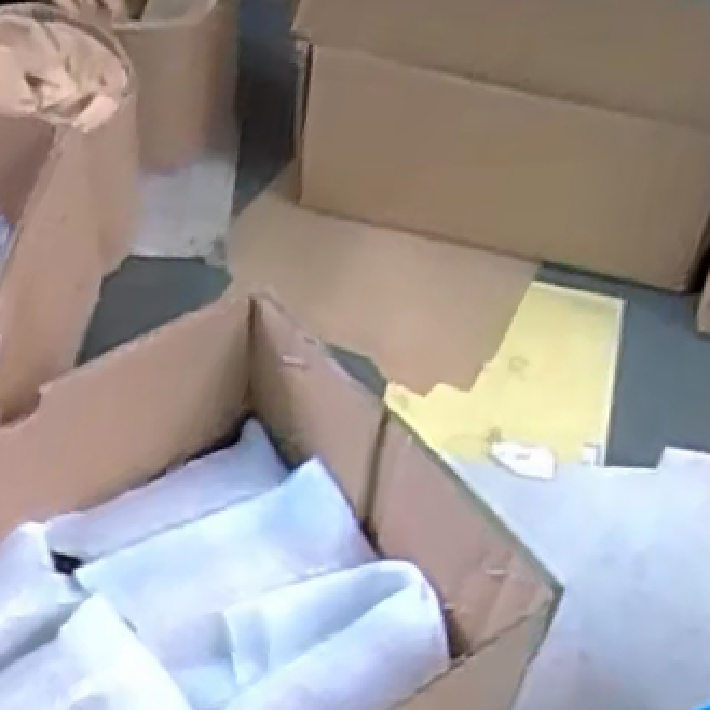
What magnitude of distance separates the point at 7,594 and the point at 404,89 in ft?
0.85

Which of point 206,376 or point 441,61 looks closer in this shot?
point 206,376

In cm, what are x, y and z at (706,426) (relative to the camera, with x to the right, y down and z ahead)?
(14.4, 2.9, 54.9)

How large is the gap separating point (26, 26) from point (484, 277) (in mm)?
226

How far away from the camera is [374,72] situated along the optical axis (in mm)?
546

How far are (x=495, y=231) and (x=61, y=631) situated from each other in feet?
0.89

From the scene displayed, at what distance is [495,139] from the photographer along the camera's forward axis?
554 mm

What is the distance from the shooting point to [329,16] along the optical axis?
0.54 meters

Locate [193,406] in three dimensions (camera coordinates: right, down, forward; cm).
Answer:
(-5.6, 1.8, 45.8)

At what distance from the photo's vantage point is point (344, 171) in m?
0.59

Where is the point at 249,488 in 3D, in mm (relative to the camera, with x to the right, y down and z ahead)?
(-38, 48, 473)

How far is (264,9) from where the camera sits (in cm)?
73.5

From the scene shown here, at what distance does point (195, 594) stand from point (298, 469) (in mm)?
60

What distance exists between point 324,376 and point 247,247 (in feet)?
0.54

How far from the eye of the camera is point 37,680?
0.41 metres

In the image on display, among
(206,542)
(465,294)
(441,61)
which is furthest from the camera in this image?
(465,294)

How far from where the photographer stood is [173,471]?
47.6 centimetres

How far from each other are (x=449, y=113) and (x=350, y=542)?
0.641 feet

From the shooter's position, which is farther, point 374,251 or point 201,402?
point 374,251

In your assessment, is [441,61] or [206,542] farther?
[441,61]

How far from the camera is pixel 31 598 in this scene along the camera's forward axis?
0.43m

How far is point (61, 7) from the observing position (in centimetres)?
57.7

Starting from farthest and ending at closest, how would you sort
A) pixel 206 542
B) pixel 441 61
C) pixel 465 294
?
pixel 465 294
pixel 441 61
pixel 206 542
